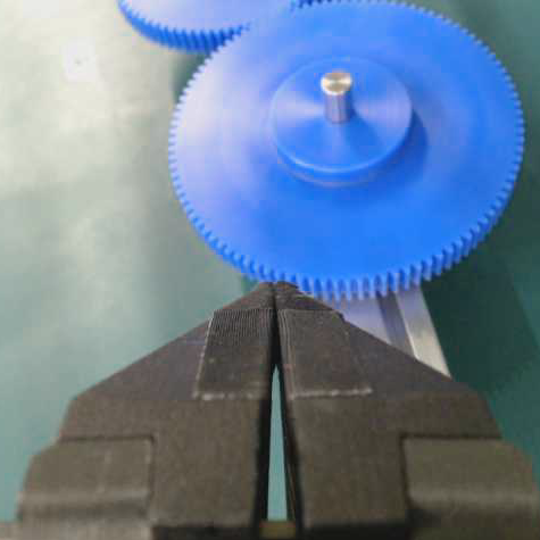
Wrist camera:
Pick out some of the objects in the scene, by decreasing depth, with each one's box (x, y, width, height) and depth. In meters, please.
1. blue plastic gear: [169, 1, 355, 298], 0.292 m
2. metal shaft: [321, 70, 33, 53], 0.286 m

